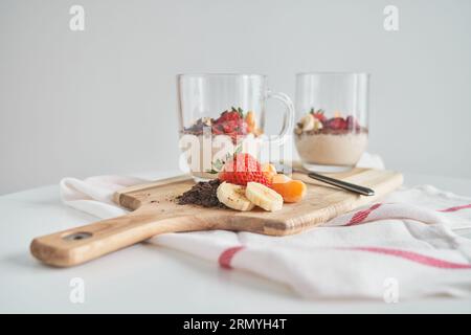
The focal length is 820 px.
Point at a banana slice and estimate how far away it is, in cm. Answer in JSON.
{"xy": [233, 197], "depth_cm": 70.1}
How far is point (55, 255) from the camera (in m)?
0.582
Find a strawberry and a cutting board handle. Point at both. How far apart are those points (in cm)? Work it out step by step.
Strawberry: pixel (243, 171), depth ≈ 72.6 cm
Cutting board handle: pixel (106, 237), depth ≈ 60.5 cm
Offset in the image plane ≈ 11.3 cm
Depth offset = 72.6 - 60.5 = 12.1 cm
Distance = sqrt(offset in the image plane^2 + depth offset^2) = sqrt(11.3^2 + 12.1^2) = 16.6 cm
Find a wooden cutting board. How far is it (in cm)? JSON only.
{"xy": [203, 219], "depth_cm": 68.3}
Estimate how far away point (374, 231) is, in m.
0.658
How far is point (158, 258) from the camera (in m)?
0.620
